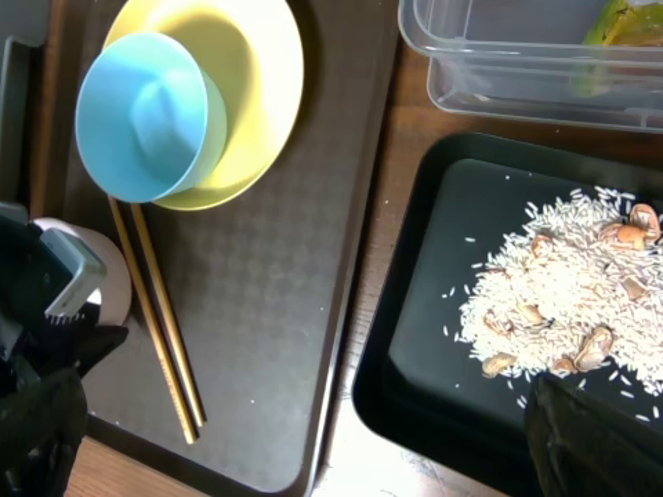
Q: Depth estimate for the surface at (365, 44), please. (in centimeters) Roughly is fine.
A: It's about 30 cm away.
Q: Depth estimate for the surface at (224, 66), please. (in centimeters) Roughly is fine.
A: It's about 33 cm away.
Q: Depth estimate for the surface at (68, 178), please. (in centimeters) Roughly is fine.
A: It's about 39 cm away.
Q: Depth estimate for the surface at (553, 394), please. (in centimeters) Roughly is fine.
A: It's about 9 cm away.
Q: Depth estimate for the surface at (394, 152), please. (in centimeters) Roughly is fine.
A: It's about 30 cm away.
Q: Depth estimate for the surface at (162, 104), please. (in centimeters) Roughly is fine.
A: It's about 35 cm away.
